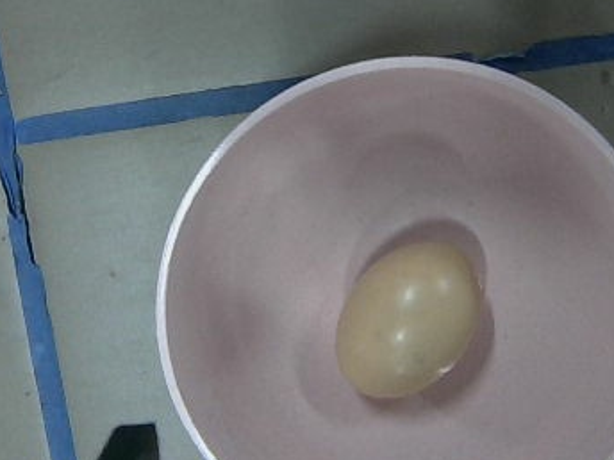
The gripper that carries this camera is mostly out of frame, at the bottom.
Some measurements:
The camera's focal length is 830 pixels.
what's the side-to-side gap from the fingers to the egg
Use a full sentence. Taken left-right from the claw, the egg is located 0.010 m to the right.
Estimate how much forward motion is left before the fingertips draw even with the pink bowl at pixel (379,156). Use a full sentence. For the fingertips to be even with the pink bowl, the arm must advance 0.137 m.
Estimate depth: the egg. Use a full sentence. Judging by eye, the egg is 0.270 m from the camera.
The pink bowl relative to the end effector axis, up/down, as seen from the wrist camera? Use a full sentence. In the gripper frame, the pink bowl's up/down displacement from the approach line is 0.040 m up.
